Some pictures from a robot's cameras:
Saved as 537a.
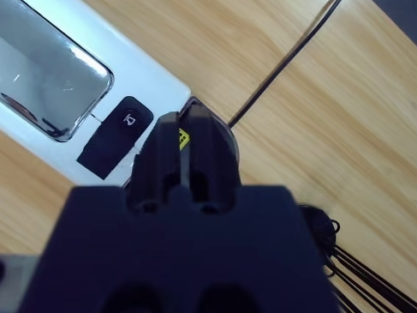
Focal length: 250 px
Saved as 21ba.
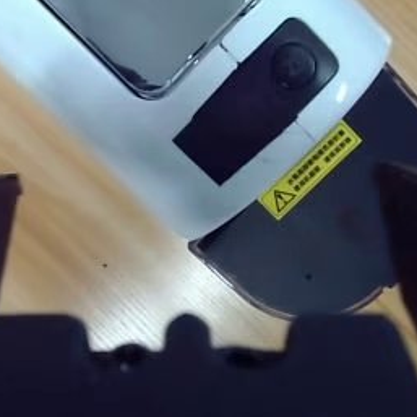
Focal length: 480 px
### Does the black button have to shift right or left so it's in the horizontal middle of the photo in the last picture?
left

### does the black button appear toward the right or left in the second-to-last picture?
left

